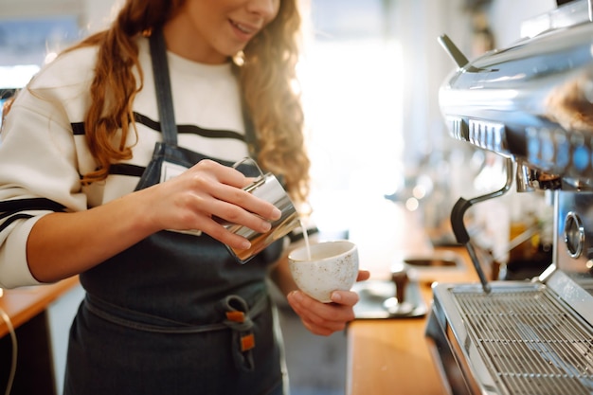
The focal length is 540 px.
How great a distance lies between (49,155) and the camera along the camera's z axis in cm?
84

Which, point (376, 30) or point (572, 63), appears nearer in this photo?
point (572, 63)

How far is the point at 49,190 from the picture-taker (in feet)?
2.69

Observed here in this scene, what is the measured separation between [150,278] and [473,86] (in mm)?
600

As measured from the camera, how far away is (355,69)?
16.2 ft

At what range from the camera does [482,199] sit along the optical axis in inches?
35.0

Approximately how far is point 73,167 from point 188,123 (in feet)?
0.76

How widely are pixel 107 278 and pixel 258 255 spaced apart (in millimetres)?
279

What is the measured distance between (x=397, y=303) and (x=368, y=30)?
12.9 feet

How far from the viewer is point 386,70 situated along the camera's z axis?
4871mm

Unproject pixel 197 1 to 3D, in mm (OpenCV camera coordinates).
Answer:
(-179, -354, 974)

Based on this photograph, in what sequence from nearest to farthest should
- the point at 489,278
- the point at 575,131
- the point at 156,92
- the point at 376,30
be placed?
the point at 575,131 → the point at 156,92 → the point at 489,278 → the point at 376,30

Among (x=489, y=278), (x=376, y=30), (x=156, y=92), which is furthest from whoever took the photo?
(x=376, y=30)

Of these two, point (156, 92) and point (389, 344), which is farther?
point (389, 344)

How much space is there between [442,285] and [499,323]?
187 millimetres

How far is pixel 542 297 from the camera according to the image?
2.91 ft

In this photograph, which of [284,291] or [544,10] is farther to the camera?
[544,10]

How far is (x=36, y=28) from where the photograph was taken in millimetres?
4625

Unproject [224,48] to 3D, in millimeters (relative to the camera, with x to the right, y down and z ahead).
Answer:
(-134, -278, 1009)

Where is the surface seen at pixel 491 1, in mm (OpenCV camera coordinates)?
(1046, -1054, 2896)

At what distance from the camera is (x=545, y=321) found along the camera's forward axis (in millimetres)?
788

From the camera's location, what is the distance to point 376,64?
16.2 ft

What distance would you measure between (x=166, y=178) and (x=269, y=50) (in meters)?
0.43
